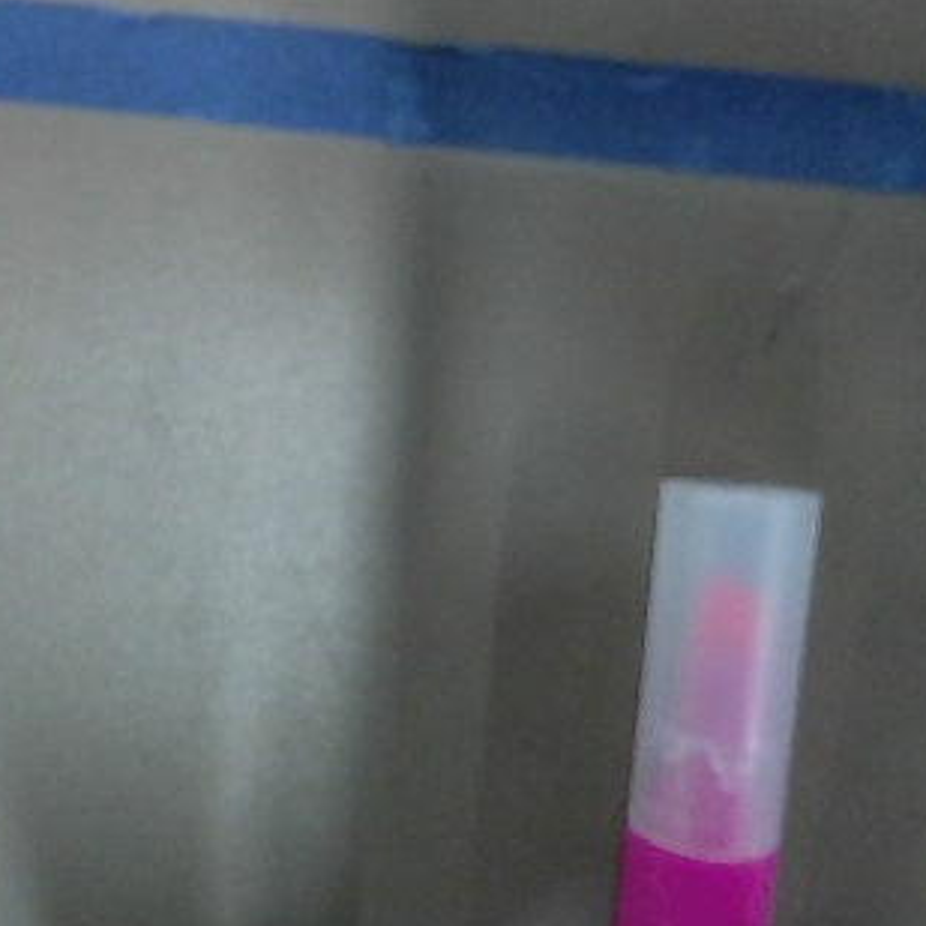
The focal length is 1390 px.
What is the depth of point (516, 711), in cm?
14.5
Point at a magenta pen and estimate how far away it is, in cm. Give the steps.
Location: (729, 597)
Endpoints: (621, 872), (773, 889)
Span in pixels = sqrt((773 - 621)^2 + (889 - 872)^2) = 153 px
Physical span ≈ 1.5 cm
Depth = focal length * physical span / span in pixels = 1390 * 1.5 / 153 = 13.6 cm
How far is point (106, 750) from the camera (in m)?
0.15
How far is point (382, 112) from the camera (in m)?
0.14
